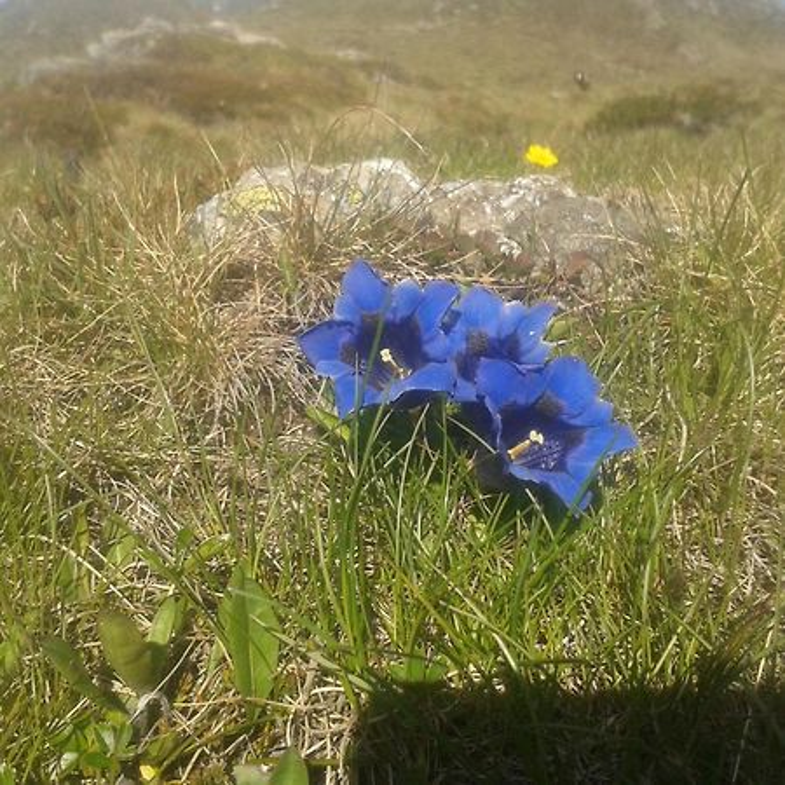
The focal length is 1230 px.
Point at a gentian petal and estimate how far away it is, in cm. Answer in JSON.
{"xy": [508, 382], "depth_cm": 40.9}
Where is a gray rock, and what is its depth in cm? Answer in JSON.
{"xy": [440, 218], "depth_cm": 63.7}
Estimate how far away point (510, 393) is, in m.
0.409
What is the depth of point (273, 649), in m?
0.378
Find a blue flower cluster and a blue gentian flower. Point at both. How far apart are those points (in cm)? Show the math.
Blue flower cluster: pixel (470, 375), depth ≈ 41.9 cm
Blue gentian flower: pixel (552, 424), depth ≈ 42.0 cm
Difference in the image plane ≈ 3.3 cm
Depth difference = 42.0 − 41.9 = 0.1 cm
Total distance = √(difference in the image plane² + depth difference²) = √(3.3² + 0.1²) = 3.3 cm
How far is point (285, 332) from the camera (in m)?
0.516
